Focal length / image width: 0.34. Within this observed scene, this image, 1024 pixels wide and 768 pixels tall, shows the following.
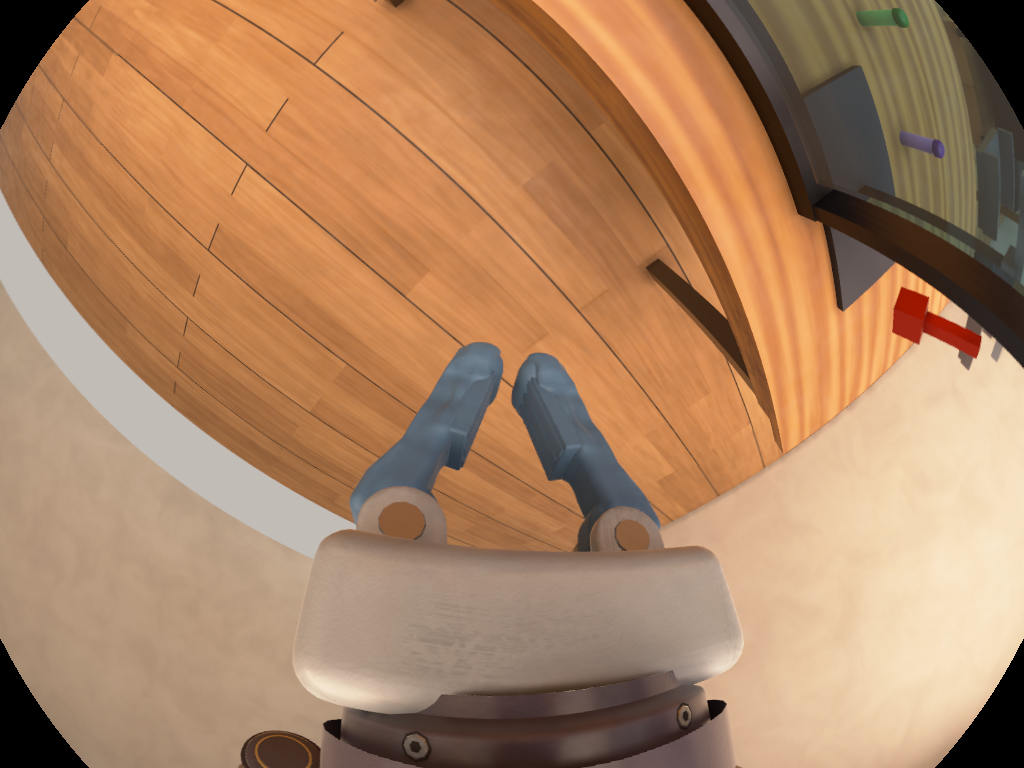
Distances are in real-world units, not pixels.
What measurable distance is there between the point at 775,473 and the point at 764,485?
0.124 m

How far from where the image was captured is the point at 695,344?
135.1 cm

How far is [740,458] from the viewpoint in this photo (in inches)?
75.75

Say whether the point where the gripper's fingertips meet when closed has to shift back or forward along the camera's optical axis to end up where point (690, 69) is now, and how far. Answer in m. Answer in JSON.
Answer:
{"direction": "forward", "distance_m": 0.061}

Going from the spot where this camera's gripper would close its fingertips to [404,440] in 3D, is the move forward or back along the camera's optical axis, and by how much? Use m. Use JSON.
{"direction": "back", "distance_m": 0.044}

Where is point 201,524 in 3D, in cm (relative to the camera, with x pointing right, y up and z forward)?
(-275.2, -124.5, 198.6)

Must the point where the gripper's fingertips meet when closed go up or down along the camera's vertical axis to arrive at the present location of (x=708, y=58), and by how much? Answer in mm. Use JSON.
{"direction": "up", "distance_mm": 290}

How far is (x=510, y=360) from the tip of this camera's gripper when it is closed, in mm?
1252

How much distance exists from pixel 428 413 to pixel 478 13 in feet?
3.931

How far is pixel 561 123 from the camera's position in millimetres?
828

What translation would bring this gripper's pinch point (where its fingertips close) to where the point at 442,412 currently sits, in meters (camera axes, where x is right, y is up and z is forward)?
(-0.016, -0.011, -0.035)

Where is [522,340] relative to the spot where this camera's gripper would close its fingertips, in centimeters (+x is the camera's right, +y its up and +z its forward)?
(4.2, 16.3, 119.3)

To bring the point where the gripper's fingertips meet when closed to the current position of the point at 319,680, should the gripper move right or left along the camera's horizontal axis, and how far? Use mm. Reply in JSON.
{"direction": "left", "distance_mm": 21}

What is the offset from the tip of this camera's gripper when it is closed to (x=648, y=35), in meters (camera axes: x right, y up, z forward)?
(0.118, 0.293, 0.045)

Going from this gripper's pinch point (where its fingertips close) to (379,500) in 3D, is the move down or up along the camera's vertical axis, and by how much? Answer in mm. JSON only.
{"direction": "down", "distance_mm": 27}

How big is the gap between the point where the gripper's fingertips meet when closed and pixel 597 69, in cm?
28.5

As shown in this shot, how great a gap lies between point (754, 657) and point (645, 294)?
230.1 cm

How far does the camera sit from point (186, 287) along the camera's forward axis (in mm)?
1022

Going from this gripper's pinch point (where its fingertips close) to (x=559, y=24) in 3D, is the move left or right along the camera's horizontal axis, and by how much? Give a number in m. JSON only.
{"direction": "right", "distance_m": 0.040}

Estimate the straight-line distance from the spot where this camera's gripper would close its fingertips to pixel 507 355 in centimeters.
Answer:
123.8
